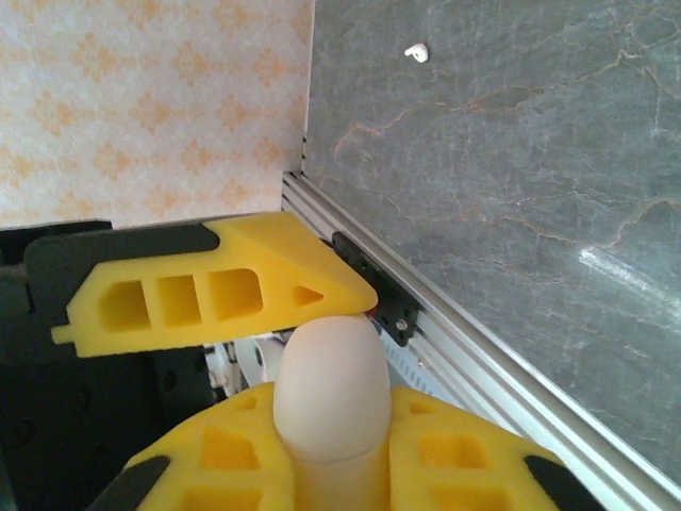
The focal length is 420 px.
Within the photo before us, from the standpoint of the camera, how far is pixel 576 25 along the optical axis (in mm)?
279

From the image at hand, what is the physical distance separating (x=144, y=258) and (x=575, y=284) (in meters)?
0.314

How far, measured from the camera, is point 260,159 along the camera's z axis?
745 millimetres

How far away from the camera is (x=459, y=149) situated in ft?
1.279

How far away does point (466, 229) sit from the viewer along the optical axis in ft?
1.307

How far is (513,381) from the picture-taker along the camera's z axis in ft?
1.246

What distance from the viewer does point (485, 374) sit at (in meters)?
0.410

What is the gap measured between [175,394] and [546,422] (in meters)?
0.333

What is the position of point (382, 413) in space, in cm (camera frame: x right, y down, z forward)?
(0.7, 2.8, 7.2)

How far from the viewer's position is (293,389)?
73 millimetres

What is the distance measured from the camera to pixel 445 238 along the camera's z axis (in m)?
0.428

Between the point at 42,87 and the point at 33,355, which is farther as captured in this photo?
the point at 42,87

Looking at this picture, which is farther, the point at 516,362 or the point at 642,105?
the point at 516,362

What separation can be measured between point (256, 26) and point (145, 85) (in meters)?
0.191

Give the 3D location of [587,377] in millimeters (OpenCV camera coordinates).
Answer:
(185, 96, 315)

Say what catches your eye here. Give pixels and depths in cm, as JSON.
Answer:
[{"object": "aluminium rail", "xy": [500, 373], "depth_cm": 39.1}, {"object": "white rounded charging case", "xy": [328, 384], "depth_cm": 7.1}]

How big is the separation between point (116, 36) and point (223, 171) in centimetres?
24.6

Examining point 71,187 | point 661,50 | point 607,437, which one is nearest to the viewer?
point 661,50
